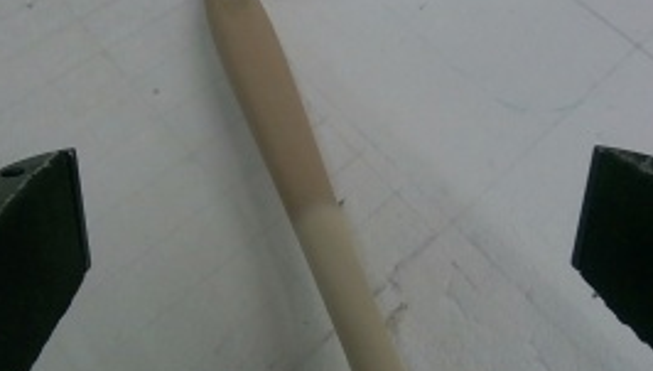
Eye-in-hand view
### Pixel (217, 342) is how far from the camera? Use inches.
about 7 inches

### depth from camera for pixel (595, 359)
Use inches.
about 7 inches

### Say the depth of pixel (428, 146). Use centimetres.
about 21 centimetres

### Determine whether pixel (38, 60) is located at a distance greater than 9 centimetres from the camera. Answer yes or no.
yes

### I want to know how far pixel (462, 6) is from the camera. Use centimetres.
about 23 centimetres

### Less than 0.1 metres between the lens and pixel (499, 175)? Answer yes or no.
no

